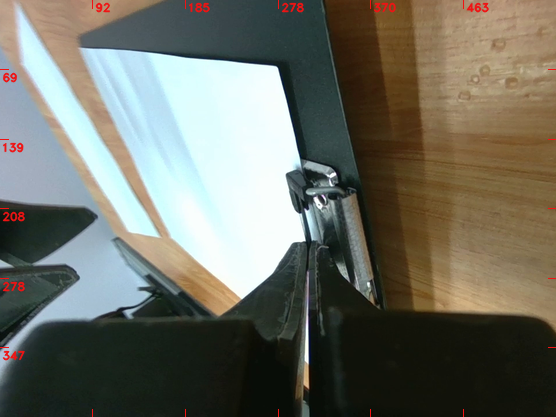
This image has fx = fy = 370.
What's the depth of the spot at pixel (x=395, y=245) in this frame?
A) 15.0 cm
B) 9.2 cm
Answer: A)
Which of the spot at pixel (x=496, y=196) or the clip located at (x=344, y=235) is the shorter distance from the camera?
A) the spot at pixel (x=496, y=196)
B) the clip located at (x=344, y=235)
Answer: A)
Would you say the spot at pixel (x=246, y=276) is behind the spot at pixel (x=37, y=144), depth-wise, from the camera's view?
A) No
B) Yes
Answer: A)
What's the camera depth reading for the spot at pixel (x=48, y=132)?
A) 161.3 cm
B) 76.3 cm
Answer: B)
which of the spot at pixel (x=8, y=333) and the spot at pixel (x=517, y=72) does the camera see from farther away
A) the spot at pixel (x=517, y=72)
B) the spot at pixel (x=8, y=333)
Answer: B)
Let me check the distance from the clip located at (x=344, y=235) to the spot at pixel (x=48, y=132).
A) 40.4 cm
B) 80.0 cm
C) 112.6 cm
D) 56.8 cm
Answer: B)
